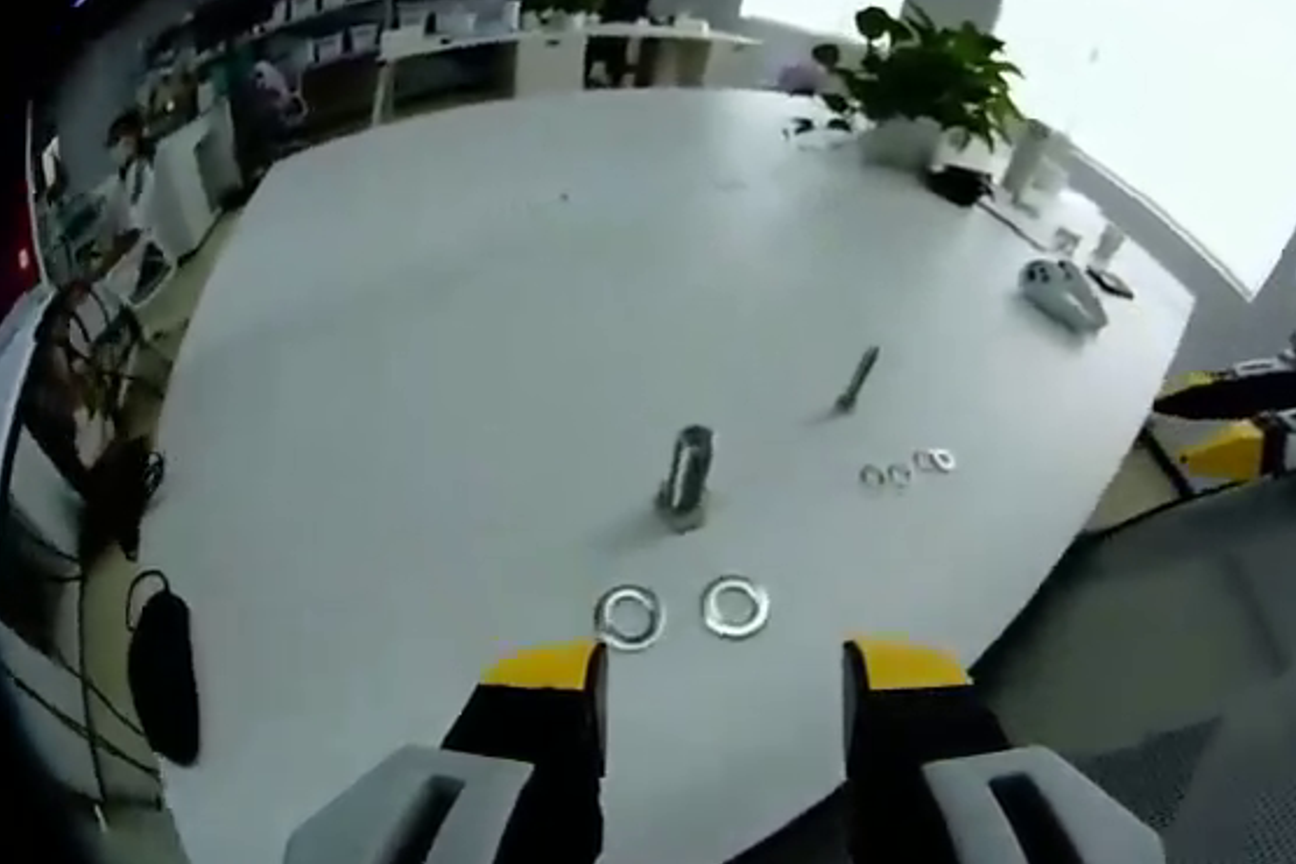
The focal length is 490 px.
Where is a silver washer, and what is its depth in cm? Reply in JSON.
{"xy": [719, 625], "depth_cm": 24.5}
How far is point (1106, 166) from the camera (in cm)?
159.6
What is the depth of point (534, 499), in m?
0.274
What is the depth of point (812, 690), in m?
0.228
